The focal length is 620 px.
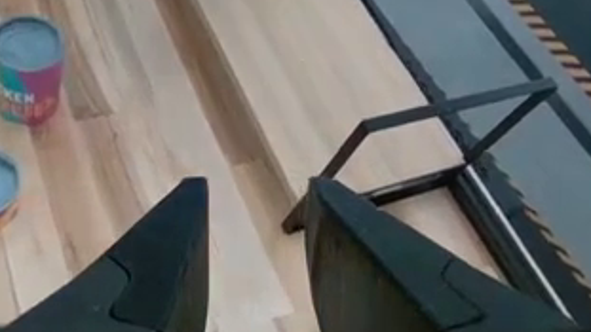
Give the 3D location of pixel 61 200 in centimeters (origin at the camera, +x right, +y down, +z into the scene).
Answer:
(-21.0, 3.2, 53.5)

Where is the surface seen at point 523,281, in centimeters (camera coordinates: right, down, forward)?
(21.9, 11.1, 65.4)

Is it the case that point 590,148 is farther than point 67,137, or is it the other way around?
point 590,148

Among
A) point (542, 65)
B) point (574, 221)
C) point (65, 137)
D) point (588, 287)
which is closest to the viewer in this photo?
point (65, 137)

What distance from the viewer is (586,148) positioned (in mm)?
2161

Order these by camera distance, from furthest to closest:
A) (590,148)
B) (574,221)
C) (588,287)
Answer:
1. (590,148)
2. (574,221)
3. (588,287)

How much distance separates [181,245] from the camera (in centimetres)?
7.7

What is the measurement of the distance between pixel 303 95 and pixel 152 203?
0.616ft

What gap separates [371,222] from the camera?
8.9 centimetres

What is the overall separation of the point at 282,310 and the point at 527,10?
7.411 ft

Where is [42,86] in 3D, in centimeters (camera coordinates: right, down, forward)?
(-22.4, -7.0, 51.8)

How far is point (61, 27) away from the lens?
62.9 centimetres

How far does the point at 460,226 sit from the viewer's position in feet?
2.210

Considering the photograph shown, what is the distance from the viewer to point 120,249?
7.5cm

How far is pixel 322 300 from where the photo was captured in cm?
9.6

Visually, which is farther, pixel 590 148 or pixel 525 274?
pixel 590 148

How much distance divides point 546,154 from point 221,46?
5.563 feet

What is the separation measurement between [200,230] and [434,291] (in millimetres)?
31

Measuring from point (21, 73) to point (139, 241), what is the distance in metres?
0.474

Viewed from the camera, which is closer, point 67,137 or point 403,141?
point 67,137

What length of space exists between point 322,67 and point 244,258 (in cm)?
22.3

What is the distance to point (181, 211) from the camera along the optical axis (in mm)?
88

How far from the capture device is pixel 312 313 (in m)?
0.567
